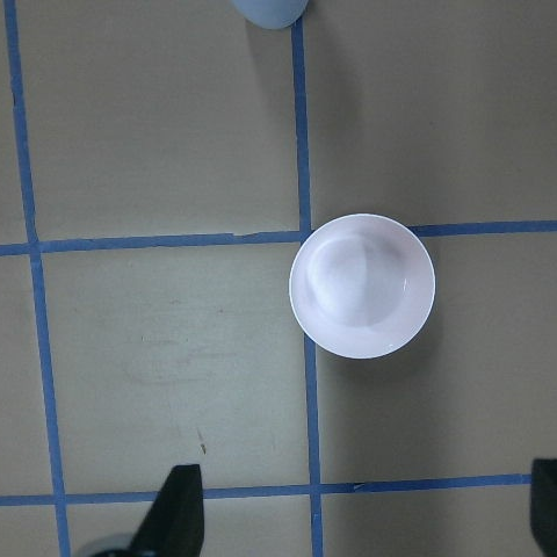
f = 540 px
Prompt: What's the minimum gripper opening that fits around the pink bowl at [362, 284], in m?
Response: 0.121 meters.

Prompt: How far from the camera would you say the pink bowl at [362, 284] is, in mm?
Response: 476 millimeters.

